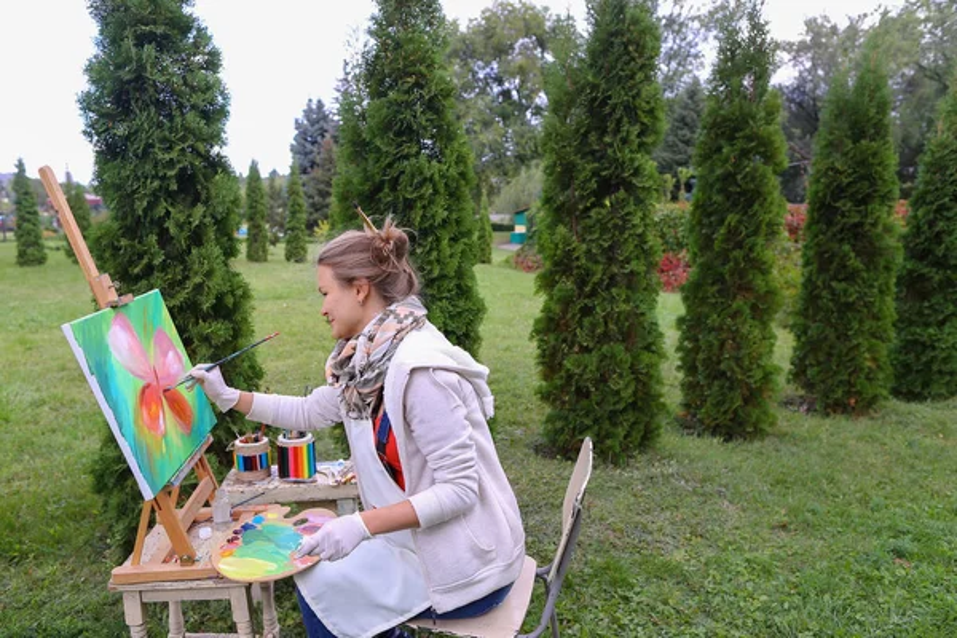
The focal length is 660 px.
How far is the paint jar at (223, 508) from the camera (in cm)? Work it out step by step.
Edges: (221, 487), (221, 525)
Physical size ≈ 13.2 cm
Size in the image = 525 - 487 = 38 px
Depth = focal length × physical size / size in the image = 660 × 13.2 / 38 = 229.3 cm
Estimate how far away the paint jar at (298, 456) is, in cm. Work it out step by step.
Edges: (296, 431), (296, 481)
Physical size ≈ 19.4 cm
Size in the image = 481 - 431 = 50 px
Depth = focal length × physical size / size in the image = 660 × 19.4 / 50 = 256.1 cm
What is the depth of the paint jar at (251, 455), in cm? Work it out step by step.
Edges: (251, 434), (251, 482)
Physical size ≈ 18.9 cm
Size in the image = 482 - 434 = 48 px
Depth = focal length × physical size / size in the image = 660 × 18.9 / 48 = 259.9 cm
